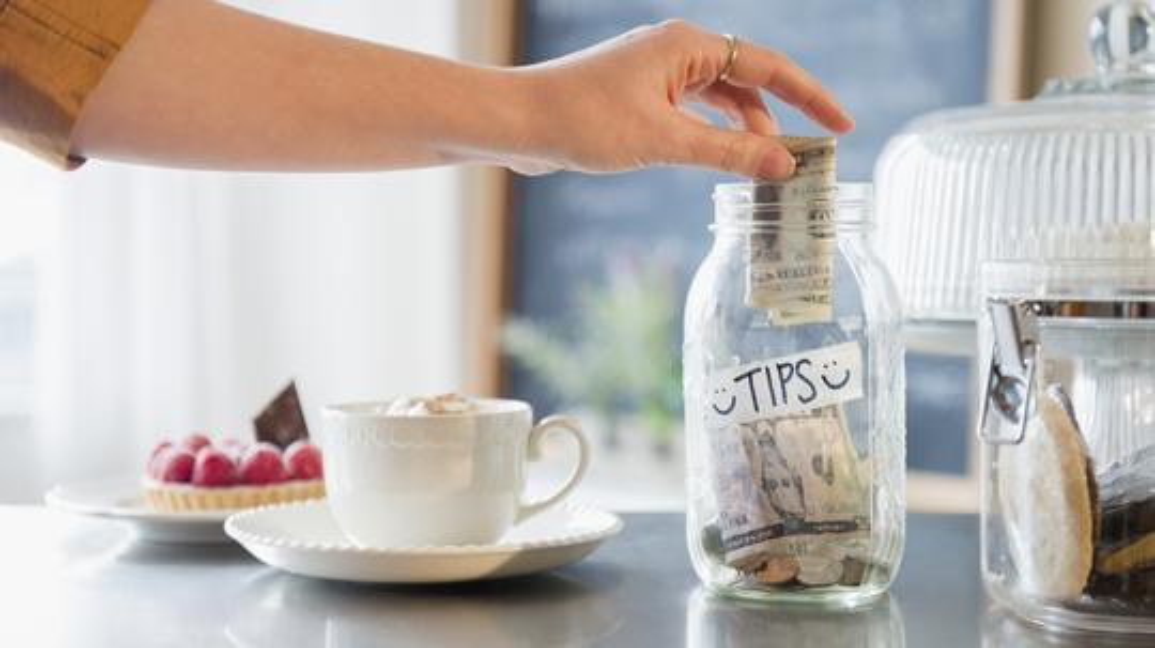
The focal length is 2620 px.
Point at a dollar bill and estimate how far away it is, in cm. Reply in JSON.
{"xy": [796, 238], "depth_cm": 102.6}
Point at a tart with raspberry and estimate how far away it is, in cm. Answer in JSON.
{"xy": [232, 475], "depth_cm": 130.4}
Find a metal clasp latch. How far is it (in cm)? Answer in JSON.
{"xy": [1010, 371], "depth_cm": 99.7}
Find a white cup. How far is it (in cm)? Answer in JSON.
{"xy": [435, 471], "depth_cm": 108.3}
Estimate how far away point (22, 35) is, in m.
0.977
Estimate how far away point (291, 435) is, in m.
1.363
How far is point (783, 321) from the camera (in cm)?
103.5
